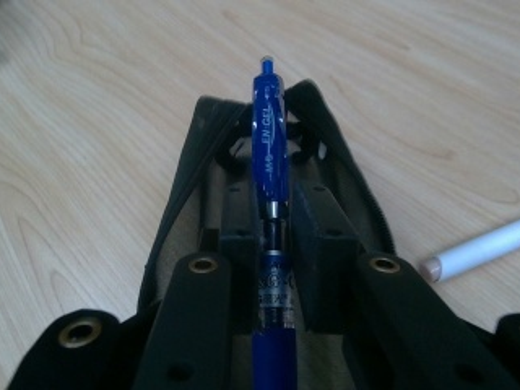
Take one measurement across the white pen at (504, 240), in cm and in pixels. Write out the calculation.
Real span ≈ 1.3 cm
Endpoints: (499, 228), (509, 252)
Span in the image = √((509 − 499)² + (252 − 228)²) = 26 px
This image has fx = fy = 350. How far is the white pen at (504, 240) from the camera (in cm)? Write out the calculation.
Depth = focal length × real span ÷ span in the image = 350 × 1.3 ÷ 26 = 17.5 cm
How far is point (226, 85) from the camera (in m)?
0.264
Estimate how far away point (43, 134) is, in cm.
26.5
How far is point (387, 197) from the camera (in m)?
0.207
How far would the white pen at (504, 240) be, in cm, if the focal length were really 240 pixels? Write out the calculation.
Depth = focal length × real span ÷ span in the image = 240 × 1.3 ÷ 26 = 12.0 cm
